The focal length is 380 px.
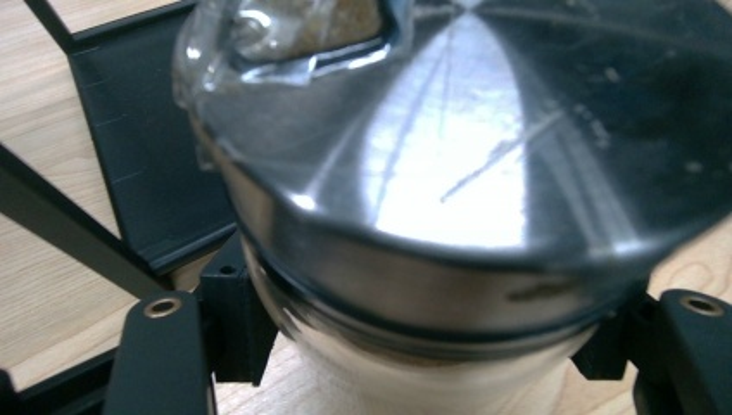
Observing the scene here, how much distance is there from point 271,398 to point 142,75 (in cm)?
20.1

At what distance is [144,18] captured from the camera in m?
0.249

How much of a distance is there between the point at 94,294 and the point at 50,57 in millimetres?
191

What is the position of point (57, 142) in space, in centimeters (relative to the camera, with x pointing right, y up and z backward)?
(-17.3, 3.7, -20.8)

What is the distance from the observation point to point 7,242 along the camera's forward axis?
6.90 inches

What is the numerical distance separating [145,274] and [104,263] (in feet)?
0.048

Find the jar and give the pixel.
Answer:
(449,215)

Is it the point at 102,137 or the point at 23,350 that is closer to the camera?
the point at 23,350

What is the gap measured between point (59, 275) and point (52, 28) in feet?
0.542

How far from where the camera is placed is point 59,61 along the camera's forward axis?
0.249 metres

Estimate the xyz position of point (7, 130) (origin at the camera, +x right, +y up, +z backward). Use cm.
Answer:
(-20.7, 4.5, -21.5)

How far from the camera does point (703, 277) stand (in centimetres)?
15.4

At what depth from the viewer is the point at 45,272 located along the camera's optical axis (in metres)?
0.167

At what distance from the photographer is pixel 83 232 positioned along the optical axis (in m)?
0.108

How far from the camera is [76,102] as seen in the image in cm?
22.6

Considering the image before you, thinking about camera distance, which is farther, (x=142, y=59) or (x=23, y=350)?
(x=142, y=59)

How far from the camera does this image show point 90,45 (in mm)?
242
